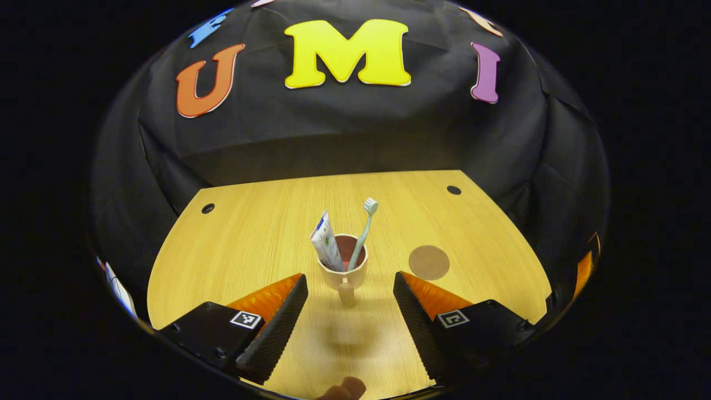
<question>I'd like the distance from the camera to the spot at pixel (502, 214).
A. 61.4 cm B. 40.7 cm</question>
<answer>B</answer>
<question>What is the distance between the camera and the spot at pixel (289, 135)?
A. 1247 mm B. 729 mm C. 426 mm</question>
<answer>C</answer>
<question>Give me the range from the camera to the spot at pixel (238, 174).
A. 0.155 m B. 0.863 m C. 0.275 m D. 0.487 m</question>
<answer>D</answer>
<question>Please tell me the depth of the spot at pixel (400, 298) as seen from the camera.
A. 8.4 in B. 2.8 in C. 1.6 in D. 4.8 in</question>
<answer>D</answer>
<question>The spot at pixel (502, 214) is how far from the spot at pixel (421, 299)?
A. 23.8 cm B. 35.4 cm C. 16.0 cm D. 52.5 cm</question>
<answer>D</answer>
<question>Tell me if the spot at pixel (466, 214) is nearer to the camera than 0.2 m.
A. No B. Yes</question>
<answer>A</answer>
